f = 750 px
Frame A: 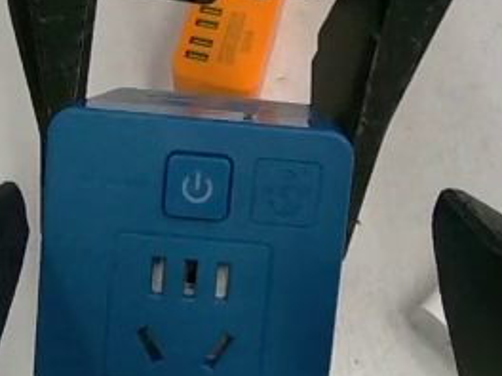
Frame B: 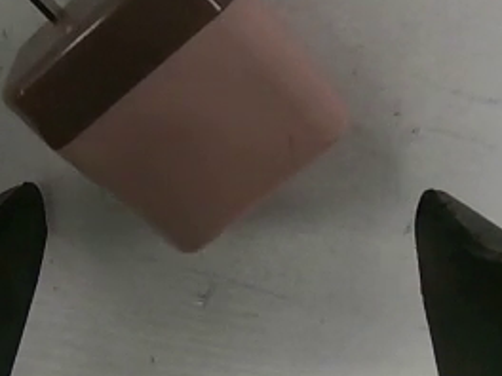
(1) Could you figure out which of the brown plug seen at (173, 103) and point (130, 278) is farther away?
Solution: Looks like point (130, 278).
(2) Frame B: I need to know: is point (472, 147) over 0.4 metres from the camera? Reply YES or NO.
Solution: NO
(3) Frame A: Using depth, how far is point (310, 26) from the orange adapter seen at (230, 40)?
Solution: Roughly 0.067 metres in a straight line.
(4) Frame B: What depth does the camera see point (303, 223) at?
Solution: I'd say 0.164 metres.
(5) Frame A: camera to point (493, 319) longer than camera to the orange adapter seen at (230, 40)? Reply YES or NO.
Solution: NO
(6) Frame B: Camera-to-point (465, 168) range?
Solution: Its depth is about 0.163 metres.
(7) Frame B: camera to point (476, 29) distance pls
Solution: Depth: 0.148 metres.
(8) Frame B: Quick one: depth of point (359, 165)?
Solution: I'd say 0.159 metres.
